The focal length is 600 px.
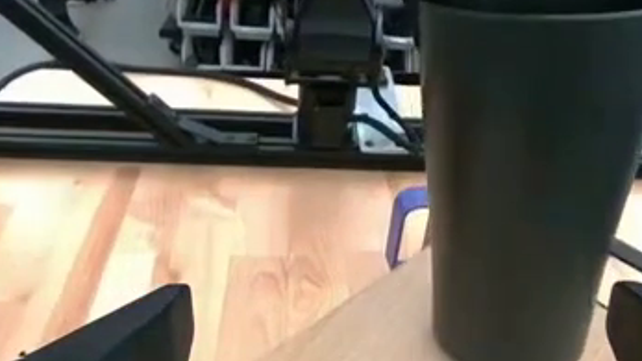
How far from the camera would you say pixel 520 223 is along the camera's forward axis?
181 millimetres

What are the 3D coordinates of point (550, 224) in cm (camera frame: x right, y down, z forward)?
(7.0, 1.4, 18.0)

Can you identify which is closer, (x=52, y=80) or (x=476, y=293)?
(x=476, y=293)

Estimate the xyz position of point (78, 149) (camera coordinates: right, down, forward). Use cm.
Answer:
(-22.9, -2.9, 57.5)

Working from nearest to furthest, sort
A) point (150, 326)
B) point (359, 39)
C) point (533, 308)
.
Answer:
1. point (150, 326)
2. point (533, 308)
3. point (359, 39)

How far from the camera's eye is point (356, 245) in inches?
19.80

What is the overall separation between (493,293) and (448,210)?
0.033m

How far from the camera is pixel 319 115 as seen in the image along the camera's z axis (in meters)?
0.573

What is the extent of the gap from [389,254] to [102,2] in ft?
9.749

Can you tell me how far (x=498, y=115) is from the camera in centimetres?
16.8

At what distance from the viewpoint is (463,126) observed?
17.6 cm

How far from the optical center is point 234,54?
2.286m

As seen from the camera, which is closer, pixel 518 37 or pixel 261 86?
pixel 518 37

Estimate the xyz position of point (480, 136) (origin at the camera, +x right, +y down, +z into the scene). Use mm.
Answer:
(46, -13, 173)

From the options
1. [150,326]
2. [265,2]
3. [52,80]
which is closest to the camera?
[150,326]

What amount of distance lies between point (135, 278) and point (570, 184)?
36.4 centimetres

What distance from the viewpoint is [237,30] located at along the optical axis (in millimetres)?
2198

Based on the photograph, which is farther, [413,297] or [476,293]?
[413,297]

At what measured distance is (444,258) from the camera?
0.206m

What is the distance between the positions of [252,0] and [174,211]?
5.822 feet

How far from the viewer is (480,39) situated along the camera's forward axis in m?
0.161

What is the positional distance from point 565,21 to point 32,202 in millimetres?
491

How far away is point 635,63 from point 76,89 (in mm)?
628
